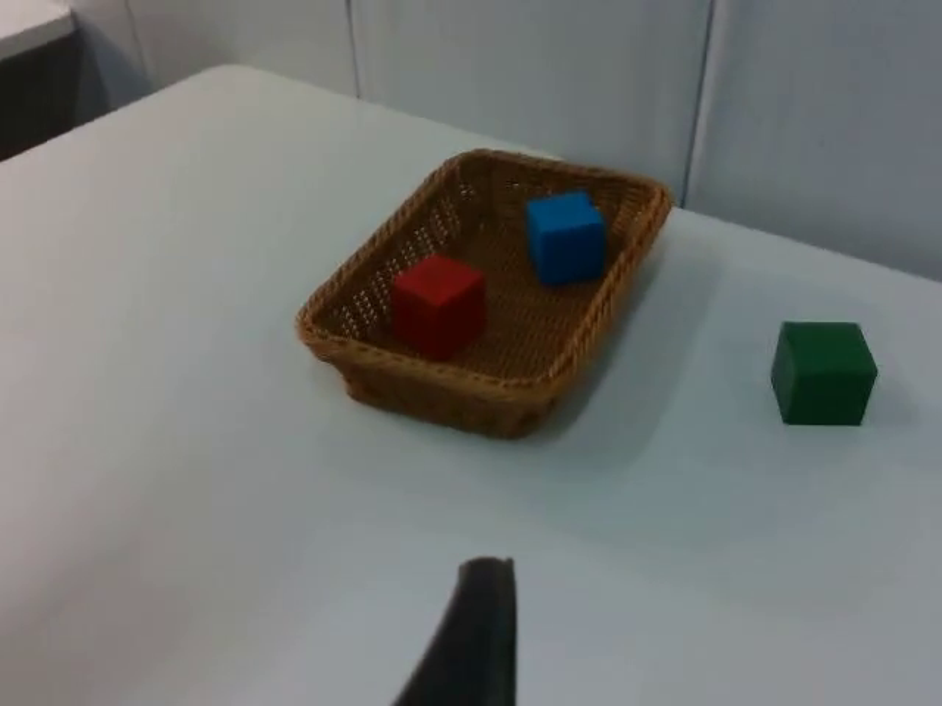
(1) Could the gripper sweep through the whole left half of the photo and hit the green cube @ <823, 372>?
(A) yes
(B) no
Solution: (B) no
(2) Which of the two gets the smaller horizontal pixel coordinate, the red cube @ <439, 305> or the green cube @ <823, 372>?
(A) the green cube
(B) the red cube
Solution: (B) the red cube
